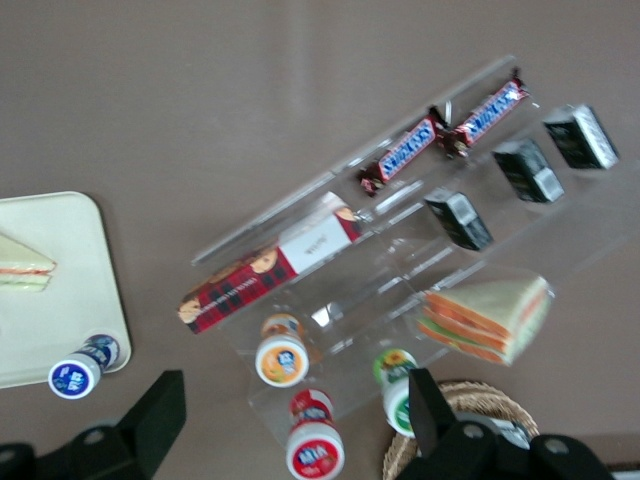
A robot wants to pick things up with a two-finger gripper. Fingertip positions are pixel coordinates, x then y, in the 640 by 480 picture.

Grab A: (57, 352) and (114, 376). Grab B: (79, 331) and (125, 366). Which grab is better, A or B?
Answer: A

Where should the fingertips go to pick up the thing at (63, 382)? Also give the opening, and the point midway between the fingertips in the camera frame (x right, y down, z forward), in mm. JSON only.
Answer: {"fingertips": [[61, 349], [107, 384]], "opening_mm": 75, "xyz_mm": [-320, 170, 511]}

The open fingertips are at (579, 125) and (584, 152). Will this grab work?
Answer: No

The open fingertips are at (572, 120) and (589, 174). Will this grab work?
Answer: No

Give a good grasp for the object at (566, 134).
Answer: [[574, 101], [590, 175]]

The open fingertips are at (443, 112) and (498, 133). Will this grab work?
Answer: No

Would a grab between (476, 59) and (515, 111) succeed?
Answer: No

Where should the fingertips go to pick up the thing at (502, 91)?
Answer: [[426, 102], [449, 164]]

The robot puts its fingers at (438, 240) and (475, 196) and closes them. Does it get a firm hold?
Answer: Yes

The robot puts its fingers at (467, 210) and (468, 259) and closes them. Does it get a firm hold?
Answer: No

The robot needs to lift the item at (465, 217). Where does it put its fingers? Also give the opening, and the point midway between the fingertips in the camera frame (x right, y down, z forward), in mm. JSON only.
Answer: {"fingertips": [[438, 246], [482, 199]], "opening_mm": 75, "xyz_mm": [161, -20, 456]}

